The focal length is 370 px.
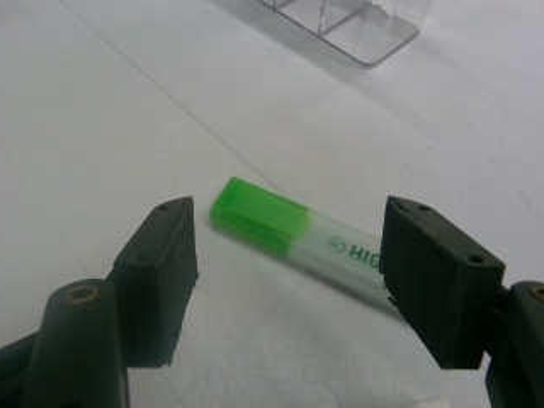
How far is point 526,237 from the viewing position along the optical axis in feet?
0.580

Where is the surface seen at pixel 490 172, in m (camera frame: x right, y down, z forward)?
(0.113, -0.016, 0.195)

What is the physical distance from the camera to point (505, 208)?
184 millimetres

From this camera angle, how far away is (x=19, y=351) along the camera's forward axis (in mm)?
60

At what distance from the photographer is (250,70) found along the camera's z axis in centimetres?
22.8

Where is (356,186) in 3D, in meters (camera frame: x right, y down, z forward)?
(0.042, -0.009, 0.188)

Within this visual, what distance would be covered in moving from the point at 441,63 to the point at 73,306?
248 millimetres

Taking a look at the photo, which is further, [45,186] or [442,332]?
[45,186]

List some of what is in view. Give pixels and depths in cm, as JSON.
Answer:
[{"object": "green highlighter", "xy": [296, 233], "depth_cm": 15.7}]

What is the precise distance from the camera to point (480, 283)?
69 mm

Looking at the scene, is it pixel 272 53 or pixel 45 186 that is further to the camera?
pixel 272 53

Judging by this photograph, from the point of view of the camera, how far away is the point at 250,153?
0.642 feet

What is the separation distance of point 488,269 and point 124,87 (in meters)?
0.213

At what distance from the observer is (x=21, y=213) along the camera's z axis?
17.3 centimetres

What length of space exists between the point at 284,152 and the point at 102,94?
115 mm

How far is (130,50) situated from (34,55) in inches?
2.40

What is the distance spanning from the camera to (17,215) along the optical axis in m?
0.172

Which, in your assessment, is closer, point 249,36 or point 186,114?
point 186,114
